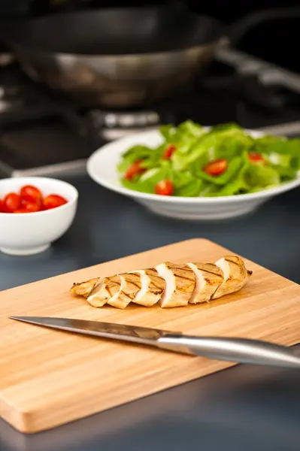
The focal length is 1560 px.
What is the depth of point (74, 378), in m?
1.339
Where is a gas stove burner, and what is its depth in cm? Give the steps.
Pixel: (122, 122)
Edge pixels: (92, 123), (159, 120)
Apparent size = sqrt((159 - 92)**2 + (123 - 120)**2) = 67 px
Actual size ~ 8.8 cm
Distance = focal length * actual size / apparent size = 1560 * 8.8 / 67 = 204.9 cm
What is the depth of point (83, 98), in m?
2.011
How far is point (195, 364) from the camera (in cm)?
137.6
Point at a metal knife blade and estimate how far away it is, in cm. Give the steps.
Pixel: (98, 328)
Edge pixels: (10, 316), (180, 333)
Apparent size = sqrt((180 - 10)**2 + (333 - 316)**2) = 171 px
Actual size ~ 15.3 cm
Distance = focal length * actual size / apparent size = 1560 * 15.3 / 171 = 139.6 cm
